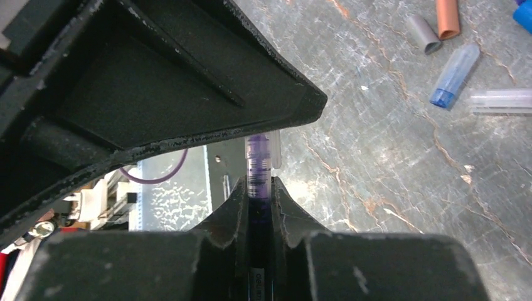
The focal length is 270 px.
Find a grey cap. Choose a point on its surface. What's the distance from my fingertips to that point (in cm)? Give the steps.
Where the fingertips would meet: at (261, 182), depth ≈ 15.0 cm
Grey cap: at (429, 43), depth ≈ 20.7 cm
Forward = object depth - fingertip depth = 20.7 - 15.0 = 5.7 cm
Right of the fingertips ≈ 12.9 cm
Down from the fingertips ≈ -10.0 cm
Straight-line distance = sqrt(forward^2 + right^2 + down^2) = sqrt(5.7^2 + 12.9^2 + (-10.0)^2) = 17.3 cm
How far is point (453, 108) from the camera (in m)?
0.191
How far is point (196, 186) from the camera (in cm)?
47.3
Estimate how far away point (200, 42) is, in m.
0.090
